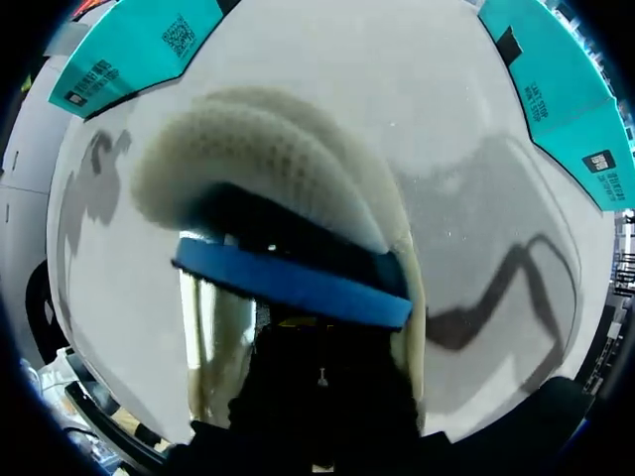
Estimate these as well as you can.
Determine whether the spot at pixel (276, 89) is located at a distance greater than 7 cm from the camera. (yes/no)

Yes

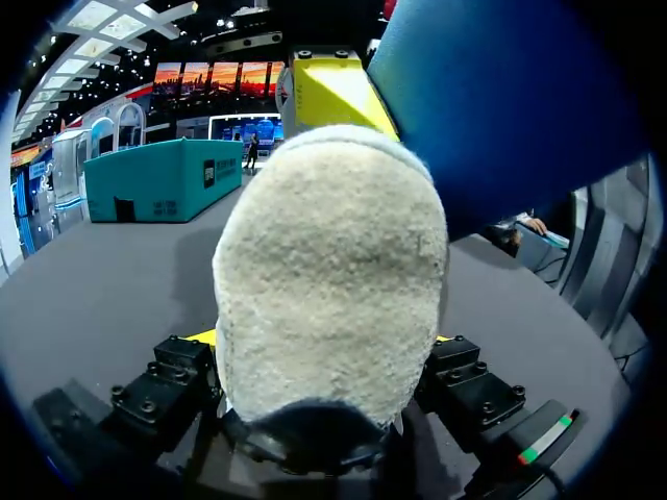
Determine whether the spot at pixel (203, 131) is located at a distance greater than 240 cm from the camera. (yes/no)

Yes

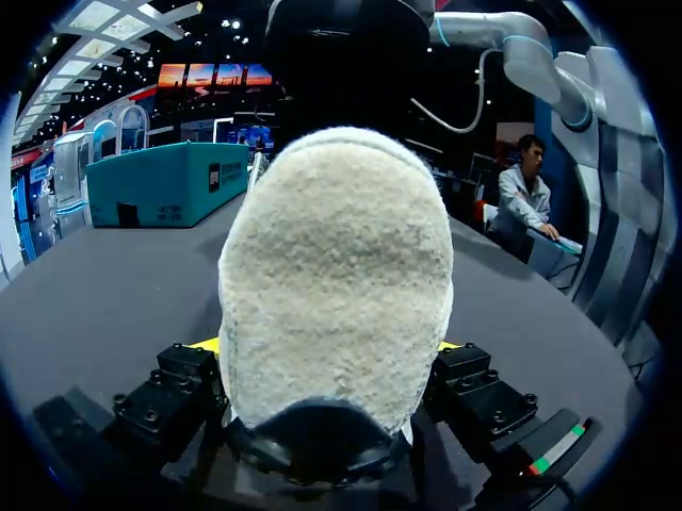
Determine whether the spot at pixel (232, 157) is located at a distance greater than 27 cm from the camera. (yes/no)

Yes

